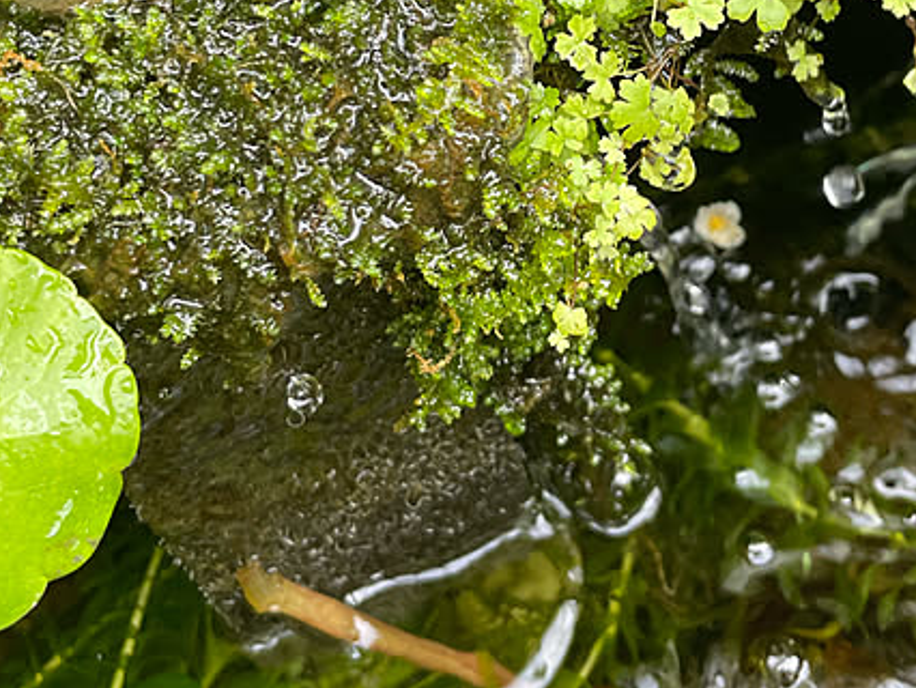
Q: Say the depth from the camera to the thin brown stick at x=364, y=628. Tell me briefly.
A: Depth: 33 cm.
